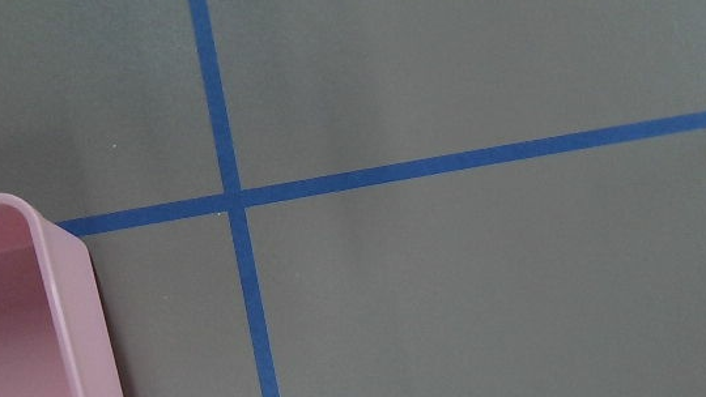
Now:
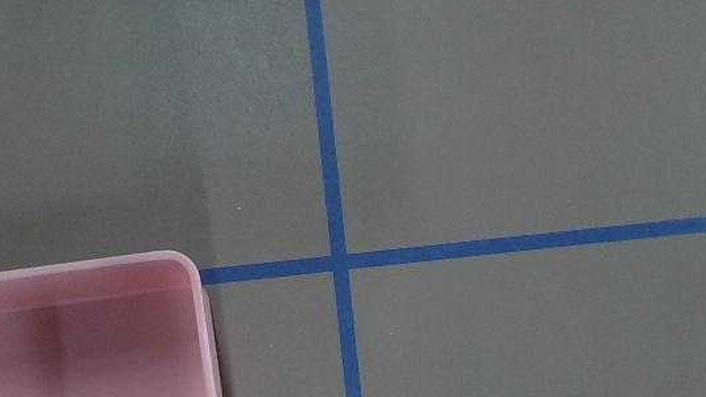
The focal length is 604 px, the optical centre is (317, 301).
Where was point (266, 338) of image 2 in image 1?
[158, 291]
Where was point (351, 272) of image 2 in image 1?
[247, 210]
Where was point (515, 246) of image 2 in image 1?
[426, 169]
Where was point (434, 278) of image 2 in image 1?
[340, 211]
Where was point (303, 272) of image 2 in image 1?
[194, 214]
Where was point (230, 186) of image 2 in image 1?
[102, 121]
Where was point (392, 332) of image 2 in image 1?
[299, 273]
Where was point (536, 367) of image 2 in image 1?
[456, 300]
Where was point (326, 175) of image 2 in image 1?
[211, 103]
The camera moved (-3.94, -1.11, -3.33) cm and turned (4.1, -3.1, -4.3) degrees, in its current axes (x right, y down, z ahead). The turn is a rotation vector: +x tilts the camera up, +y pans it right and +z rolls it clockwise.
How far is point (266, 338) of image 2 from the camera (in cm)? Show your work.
Match in image 1: (158, 291)
Lens distortion: small
Corrected for the turn = (158, 291) rotated by (-4.1, 3.1, 4.3) degrees = (192, 324)
Shift in x = 192 - 266 = -74 px
Pixels from centre = 192 - 317 = -125 px
Depth = (focal length · move right - pixels from centre · move ahead) / shift = (604 · (-3.94) - (-125) · (-3.33)) / (-74) = (-2379.76 - 416.25) / (-74) = -2796.01 / (-74) = 37.8 cm
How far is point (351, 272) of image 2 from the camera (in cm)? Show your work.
Match in image 1: (247, 210)
Lens distortion: small
Corrected for the turn = (247, 210) rotated by (-4.1, 3.1, 4.3) degrees = (286, 250)
Shift in x = 286 - 351 = -65 px
Pixels from centre = 286 - 317 = -31 px
Depth = (focal length · move right - pixels from centre · move ahead) / shift = (604 · (-3.94) - (-31) · (-3.33)) / (-65) = (-2379.76 - 103.23) / (-65) = -2482.99 / (-65) = 38.2 cm
